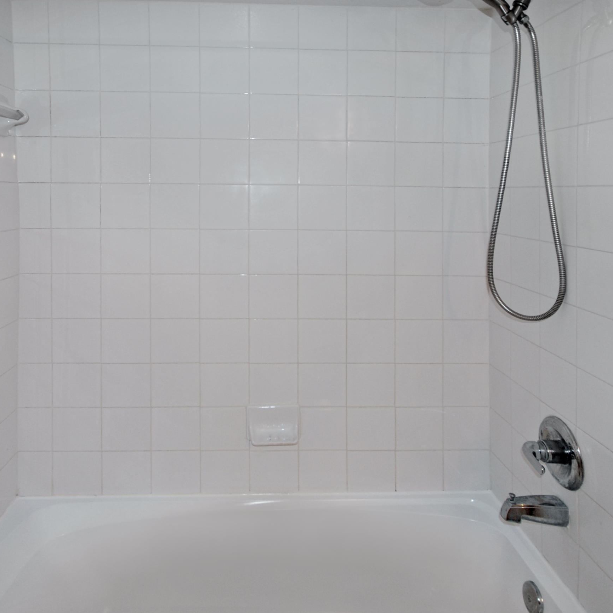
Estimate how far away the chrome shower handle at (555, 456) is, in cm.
116.5
